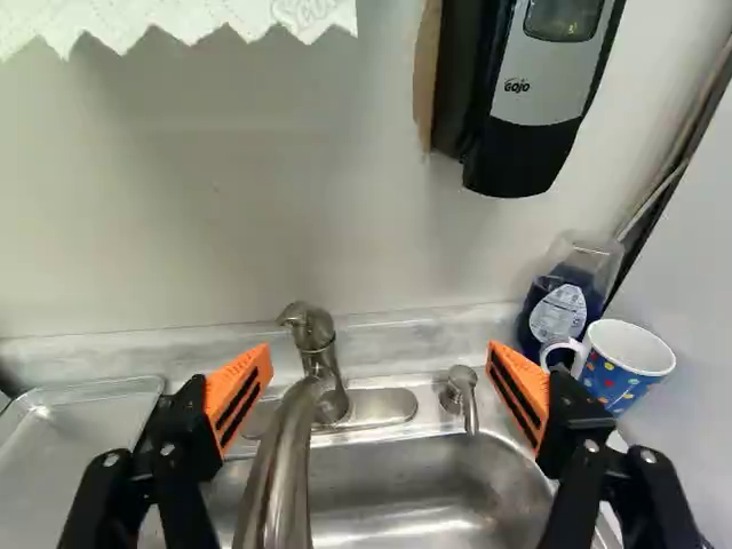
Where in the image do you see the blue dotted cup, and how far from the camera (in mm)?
(625, 370), 292 mm

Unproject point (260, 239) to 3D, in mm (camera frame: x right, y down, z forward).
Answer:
(-150, -59, 347)

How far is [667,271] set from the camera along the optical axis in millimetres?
311

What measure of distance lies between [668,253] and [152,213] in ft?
1.98

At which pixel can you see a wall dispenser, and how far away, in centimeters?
(526, 113), 20.8 centimeters

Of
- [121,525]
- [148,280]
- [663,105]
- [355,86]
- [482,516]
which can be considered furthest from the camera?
[482,516]

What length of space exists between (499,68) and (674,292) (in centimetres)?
32.3

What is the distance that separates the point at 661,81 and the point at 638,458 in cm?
39.5

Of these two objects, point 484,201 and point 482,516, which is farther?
point 482,516

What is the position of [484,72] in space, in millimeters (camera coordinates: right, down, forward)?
(79, -158, 198)

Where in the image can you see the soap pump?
(461, 396)

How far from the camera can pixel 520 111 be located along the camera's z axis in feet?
0.68

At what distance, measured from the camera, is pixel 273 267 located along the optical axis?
372 millimetres

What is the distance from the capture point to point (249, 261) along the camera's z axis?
0.36 meters

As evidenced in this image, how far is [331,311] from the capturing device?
1.406ft

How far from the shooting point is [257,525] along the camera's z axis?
0.473 feet

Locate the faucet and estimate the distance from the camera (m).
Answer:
(321, 355), 0.305 m

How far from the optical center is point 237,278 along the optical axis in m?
0.38

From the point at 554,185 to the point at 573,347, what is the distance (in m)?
0.20

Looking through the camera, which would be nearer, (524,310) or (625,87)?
(625,87)

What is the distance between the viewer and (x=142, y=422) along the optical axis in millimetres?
371
